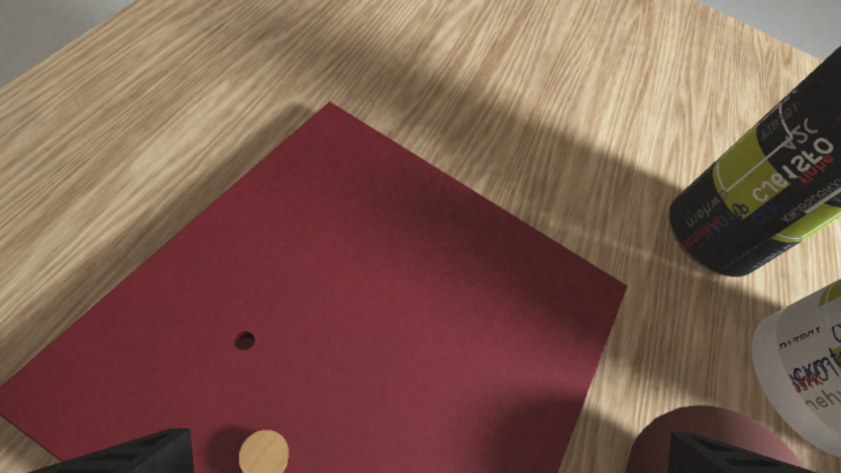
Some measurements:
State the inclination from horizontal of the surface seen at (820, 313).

90°

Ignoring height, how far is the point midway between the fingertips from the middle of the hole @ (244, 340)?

67 mm

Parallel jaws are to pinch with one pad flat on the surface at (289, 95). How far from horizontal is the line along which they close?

90°

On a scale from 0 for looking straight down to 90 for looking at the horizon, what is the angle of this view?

35°

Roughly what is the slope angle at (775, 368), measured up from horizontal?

90°

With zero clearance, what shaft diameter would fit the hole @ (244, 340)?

7 mm

